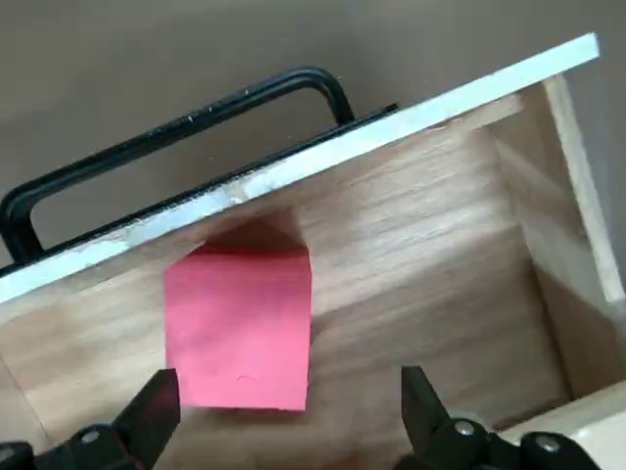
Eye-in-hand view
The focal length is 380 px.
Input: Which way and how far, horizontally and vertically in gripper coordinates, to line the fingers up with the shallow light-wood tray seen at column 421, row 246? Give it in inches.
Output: To line the gripper up with the shallow light-wood tray seen at column 421, row 246 in its own frame, it should move 2.6 in right and 1.7 in up.
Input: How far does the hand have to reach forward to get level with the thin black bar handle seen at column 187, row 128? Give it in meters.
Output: The thin black bar handle seen at column 187, row 128: 0.018 m.
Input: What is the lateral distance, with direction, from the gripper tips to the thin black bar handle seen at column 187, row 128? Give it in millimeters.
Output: My estimate is 46 mm left.
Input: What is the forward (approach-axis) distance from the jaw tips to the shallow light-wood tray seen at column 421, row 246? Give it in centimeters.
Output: The shallow light-wood tray seen at column 421, row 246: 5.8 cm.
